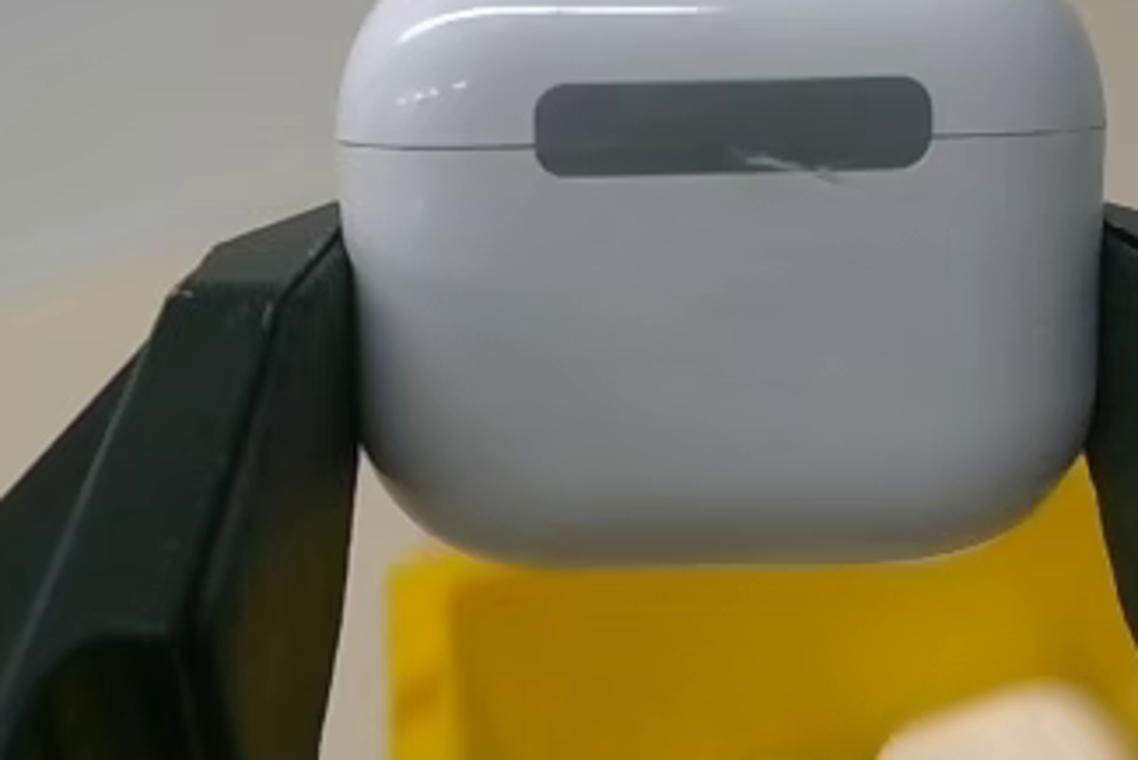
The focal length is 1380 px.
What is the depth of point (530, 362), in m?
0.087
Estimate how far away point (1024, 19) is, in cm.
8.5
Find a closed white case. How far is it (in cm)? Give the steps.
Position in the image: (719, 236)
Endpoints: (346, 248), (1099, 237)
Apparent span = √((1099 − 346)² + (248 − 237)²) = 753 px
Real span ≈ 4.8 cm
Depth = focal length × real span ÷ apparent span = 1380 × 4.8 ÷ 753 = 8.8 cm
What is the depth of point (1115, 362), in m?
0.089
